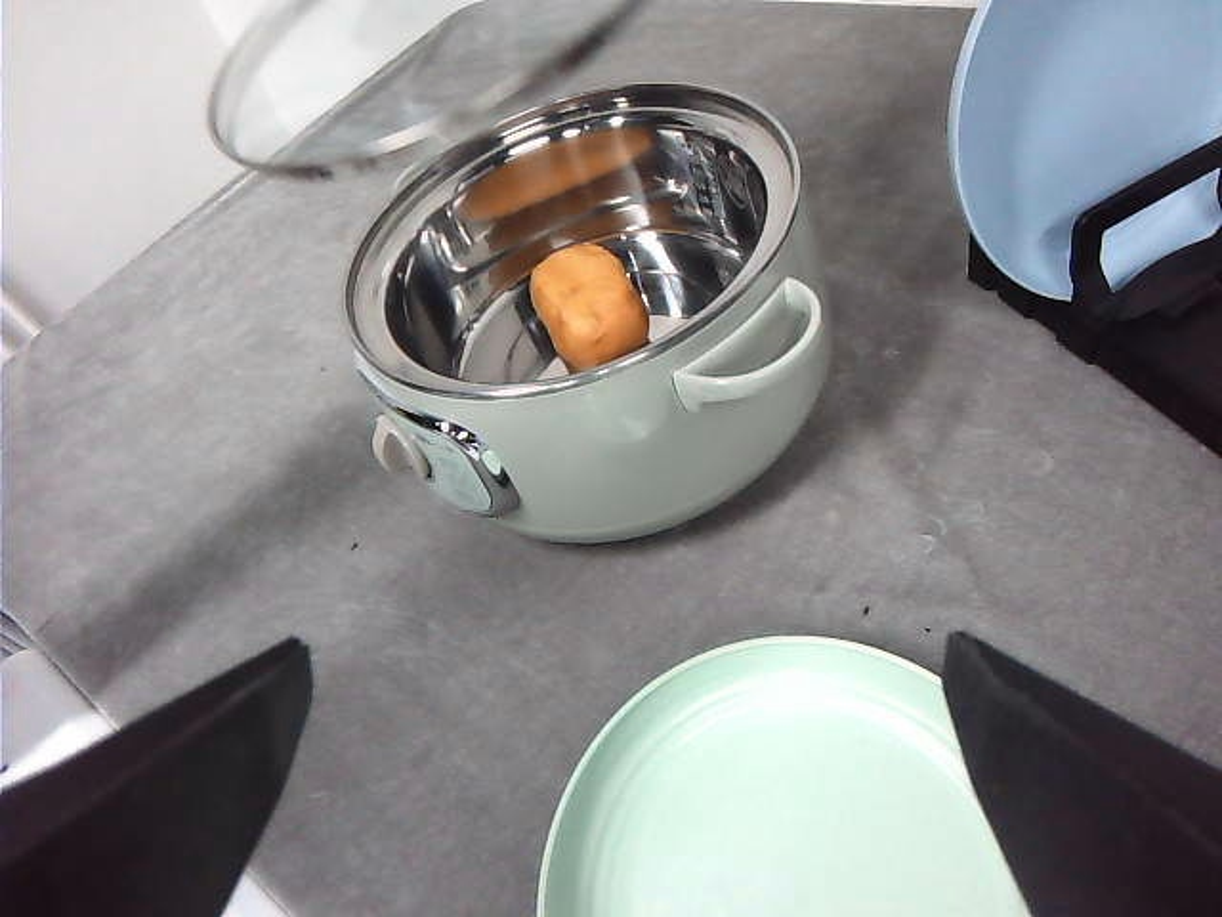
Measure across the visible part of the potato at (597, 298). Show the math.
Actual size ~ 5.3 cm
Endpoints: (544, 326), (631, 282)
Size in pixels = sqrt((631 - 544)**2 + (326 - 282)**2) = 97 px
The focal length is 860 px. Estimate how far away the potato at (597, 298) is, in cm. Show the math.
Distance from the camera = focal length * actual size / size in pixels = 860 * 5.3 / 97 = 47.0 cm
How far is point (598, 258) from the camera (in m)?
0.469
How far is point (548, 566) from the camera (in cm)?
47.5
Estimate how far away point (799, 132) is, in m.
0.671
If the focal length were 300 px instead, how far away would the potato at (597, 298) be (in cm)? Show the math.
Distance from the camera = focal length * actual size / size in pixels = 300 * 5.3 / 97 = 16.4 cm
